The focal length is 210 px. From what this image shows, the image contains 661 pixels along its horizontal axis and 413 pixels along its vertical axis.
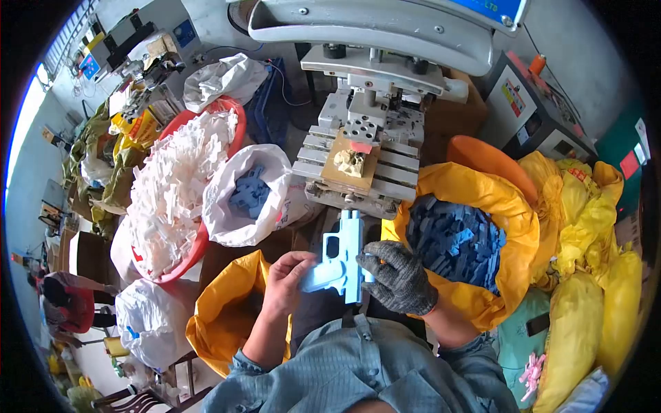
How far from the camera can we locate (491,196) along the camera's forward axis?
0.45 meters

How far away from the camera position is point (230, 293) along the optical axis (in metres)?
0.63

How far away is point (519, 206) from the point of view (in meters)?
0.39

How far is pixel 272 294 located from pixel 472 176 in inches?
21.24

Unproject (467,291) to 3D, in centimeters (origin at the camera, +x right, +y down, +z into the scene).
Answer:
(35.2, 20.5, 44.6)

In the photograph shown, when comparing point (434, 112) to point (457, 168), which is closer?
point (457, 168)

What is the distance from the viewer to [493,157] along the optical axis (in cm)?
49.1

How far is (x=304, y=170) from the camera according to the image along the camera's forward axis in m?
0.39

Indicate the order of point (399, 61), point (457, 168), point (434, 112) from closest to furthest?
point (399, 61)
point (457, 168)
point (434, 112)

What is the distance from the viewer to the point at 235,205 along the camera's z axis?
3.135ft

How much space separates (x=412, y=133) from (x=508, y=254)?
44.2 cm

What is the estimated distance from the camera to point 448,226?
2.071ft

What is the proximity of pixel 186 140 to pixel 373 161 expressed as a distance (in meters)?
0.89

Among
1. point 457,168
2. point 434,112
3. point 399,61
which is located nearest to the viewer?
point 399,61

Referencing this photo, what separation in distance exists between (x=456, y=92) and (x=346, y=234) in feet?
3.77

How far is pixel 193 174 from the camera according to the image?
2.343ft

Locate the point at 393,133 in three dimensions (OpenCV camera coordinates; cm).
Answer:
(15.9, -20.6, 51.2)

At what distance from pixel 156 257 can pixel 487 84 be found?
6.474 feet

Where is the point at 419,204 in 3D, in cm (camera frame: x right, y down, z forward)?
(26.5, -2.6, 60.6)

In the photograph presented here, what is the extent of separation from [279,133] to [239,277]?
1.12 meters

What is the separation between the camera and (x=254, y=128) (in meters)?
1.09

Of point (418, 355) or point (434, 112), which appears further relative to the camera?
point (434, 112)

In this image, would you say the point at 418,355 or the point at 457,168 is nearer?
the point at 418,355
